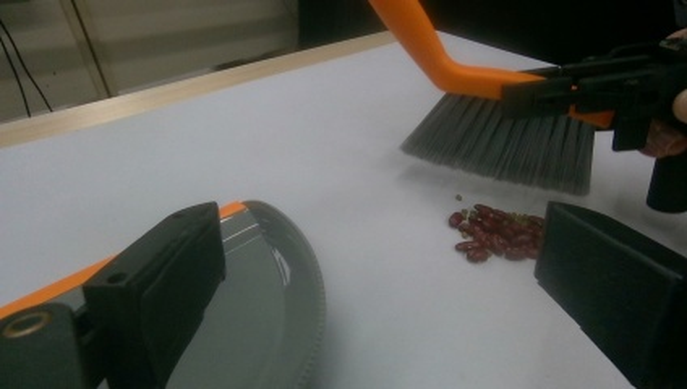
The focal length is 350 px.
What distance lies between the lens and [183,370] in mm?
166

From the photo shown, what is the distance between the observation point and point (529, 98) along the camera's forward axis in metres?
0.221

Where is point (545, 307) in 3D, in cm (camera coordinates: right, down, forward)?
(11.9, 6.6, 20.6)

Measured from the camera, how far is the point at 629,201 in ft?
0.956

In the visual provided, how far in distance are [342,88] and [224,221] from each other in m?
0.257

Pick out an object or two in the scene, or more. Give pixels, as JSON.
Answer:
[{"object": "bristles", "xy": [507, 146]}]

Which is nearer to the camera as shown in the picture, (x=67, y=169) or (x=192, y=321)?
(x=192, y=321)

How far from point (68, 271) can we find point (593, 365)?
0.296 metres

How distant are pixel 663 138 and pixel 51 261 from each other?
1.236ft

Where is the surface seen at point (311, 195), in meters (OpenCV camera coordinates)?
(-0.025, 0.000, 0.272)

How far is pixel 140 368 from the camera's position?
6.1 cm

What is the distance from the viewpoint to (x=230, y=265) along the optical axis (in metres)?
0.214

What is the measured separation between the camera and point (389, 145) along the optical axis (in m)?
0.336

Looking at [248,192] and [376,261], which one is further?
[248,192]

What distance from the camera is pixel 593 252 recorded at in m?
0.074

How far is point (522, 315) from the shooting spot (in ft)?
0.660

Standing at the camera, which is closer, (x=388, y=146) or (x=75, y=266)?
(x=75, y=266)

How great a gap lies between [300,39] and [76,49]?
2.781 feet
